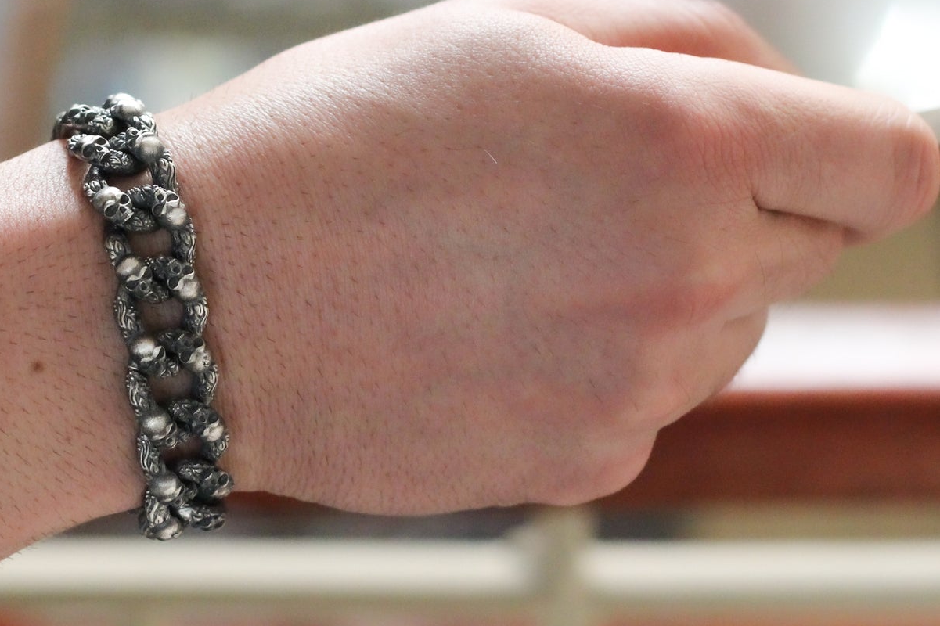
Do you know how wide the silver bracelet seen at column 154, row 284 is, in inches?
0.6 inches
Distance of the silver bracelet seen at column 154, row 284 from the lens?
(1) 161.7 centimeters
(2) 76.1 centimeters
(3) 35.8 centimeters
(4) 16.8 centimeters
3
